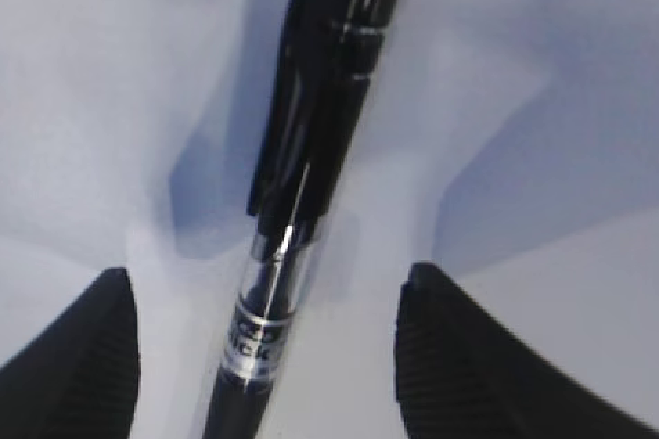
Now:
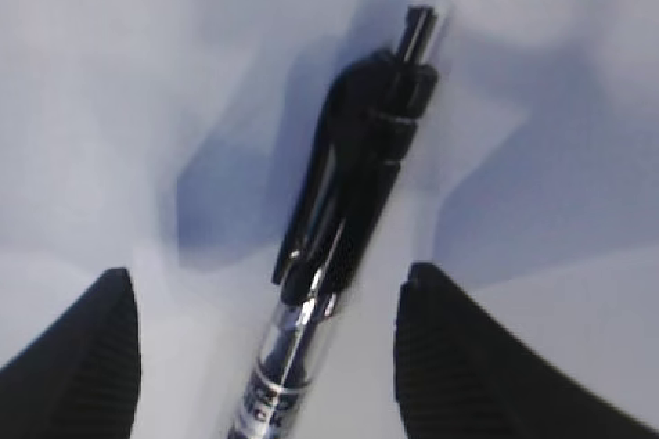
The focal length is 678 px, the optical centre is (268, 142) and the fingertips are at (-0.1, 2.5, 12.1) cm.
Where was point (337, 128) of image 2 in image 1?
[299, 46]
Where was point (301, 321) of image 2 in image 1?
[279, 251]
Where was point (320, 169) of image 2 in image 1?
[287, 92]
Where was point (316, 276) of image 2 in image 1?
[291, 201]
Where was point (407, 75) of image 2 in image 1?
out of view
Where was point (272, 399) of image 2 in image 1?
[256, 332]
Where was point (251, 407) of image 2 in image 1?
[236, 343]
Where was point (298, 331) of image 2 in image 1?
[278, 261]
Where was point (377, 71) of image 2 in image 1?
out of view
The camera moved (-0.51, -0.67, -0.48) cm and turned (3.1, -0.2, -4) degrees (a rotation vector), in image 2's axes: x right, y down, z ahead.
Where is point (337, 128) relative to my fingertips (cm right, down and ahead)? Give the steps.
Match in image 1: (299, 46)
Lens distortion: small
With the camera's turn undone = (299, 46) rotated by (-3.1, 0.2, 4) degrees = (306, 86)
Shift in y = 86 - 128 = -42 px
Pixels from centre = 86 - 142 = -56 px
Depth = (focal length * move down - pixels from centre * move ahead) / shift = (678 * (-0.67) - (-56) * (-0.48)) / (-42) = (-454.26 - 26.88) / (-42) = -481.14 / (-42) = 11.5 cm
Right of the camera = (x - centre x) * depth / focal length = (337 - 268) * 11.5 / 678 = 1.2 cm
Down from the camera = (y - centre y) * depth / focal length = (128 - 142) * 11.5 / 678 = -0.2 cm
From the fingertips = (right, down, depth) - fingertips = (1.2, -0.2, 11.5) - (-0.1, 2.5, 12.1) = (1.3, -2.7, -0.6) cm
If I closed now, would that point be between the fingertips? no
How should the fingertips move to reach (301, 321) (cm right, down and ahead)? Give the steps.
Match in image 1: (279, 251)
Lens distortion: small
With the camera's turn undone = (279, 251) rotated by (-3.1, 0.2, 4) degrees = (272, 290)
Shift in y = 290 - 321 = -31 px
Pixels from centre = 290 - 142 = 148 px
Depth = (focal length * move down - pixels from centre * move ahead) / shift = (678 * (-0.67) - 148 * (-0.48)) / (-31) = (-454.26 - (-71.04)) / (-31) = -383.22 / (-31) = 12.4 cm
Right of the camera = (x - centre x) * depth / focal length = (301 - 268) * 12.4 / 678 = 0.6 cm
Down from the camera = (y - centre y) * depth / focal length = (321 - 142) * 12.4 / 678 = 3.3 cm
From the fingertips = (right, down, depth) - fingertips = (0.6, 3.3, 12.4) - (-0.1, 2.5, 12.1) = (0.7, 0.8, 0.3) cm
If I closed now, would that point be between the fingertips? yes
